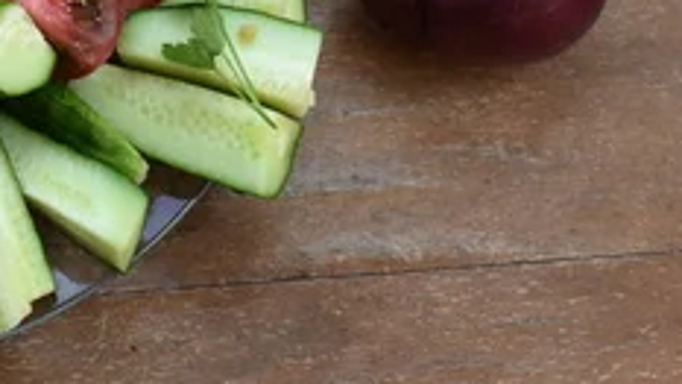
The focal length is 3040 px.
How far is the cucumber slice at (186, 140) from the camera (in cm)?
81.4
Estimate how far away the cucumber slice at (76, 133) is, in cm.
81.2
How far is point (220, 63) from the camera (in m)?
0.815
